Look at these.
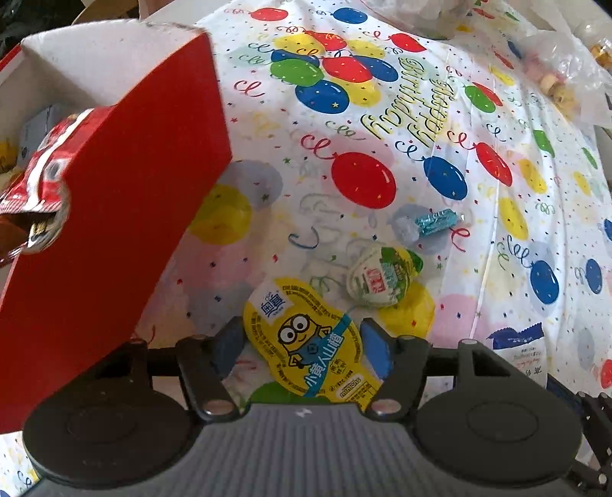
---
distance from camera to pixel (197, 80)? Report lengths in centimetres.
Around 11.1 cm.
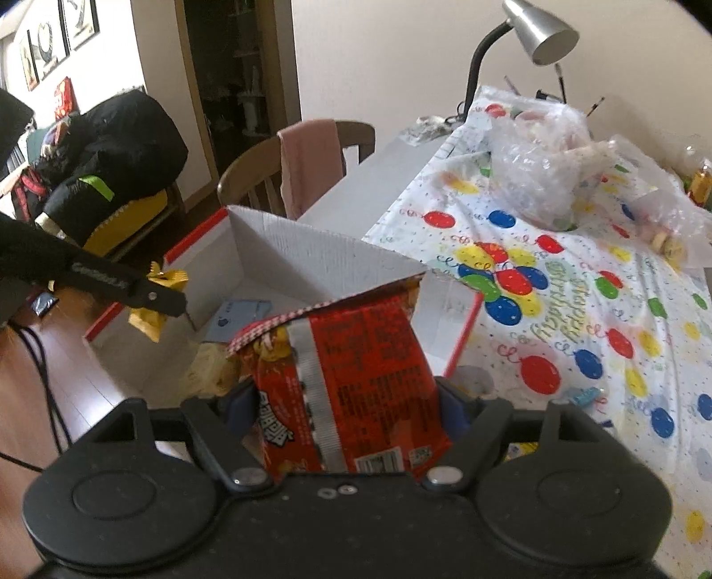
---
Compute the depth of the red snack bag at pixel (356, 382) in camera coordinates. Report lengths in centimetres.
Around 11.8 cm.
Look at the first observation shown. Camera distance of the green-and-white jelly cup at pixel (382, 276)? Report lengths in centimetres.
It's about 16.6 cm away.
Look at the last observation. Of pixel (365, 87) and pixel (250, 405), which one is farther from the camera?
Probably pixel (365, 87).
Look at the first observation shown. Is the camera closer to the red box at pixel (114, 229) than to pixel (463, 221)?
yes
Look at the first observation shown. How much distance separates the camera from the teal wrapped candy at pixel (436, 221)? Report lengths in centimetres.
I'd estimate 19.0 cm.
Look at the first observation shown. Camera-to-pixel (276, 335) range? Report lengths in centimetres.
It's roughly 14.2 cm from the lens.
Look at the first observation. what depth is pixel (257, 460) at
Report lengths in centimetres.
It's roughly 4.4 cm from the lens.
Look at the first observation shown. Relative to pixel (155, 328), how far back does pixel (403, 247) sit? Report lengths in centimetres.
3.1 cm.
